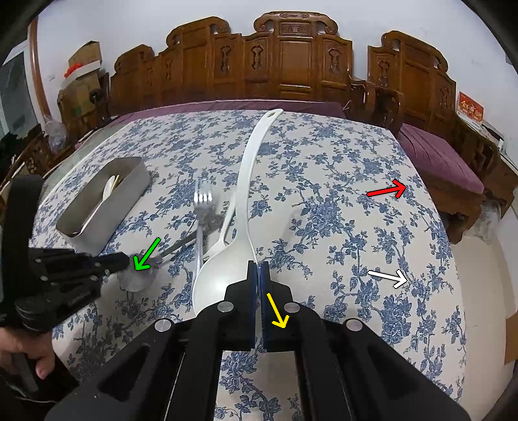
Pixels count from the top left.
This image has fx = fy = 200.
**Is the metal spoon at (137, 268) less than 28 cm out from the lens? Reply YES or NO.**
YES

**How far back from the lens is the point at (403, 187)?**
31.5 cm

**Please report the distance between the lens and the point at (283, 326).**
7.2 cm

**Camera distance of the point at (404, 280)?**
19.6 cm

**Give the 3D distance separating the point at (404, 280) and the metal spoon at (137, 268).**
33.7 cm

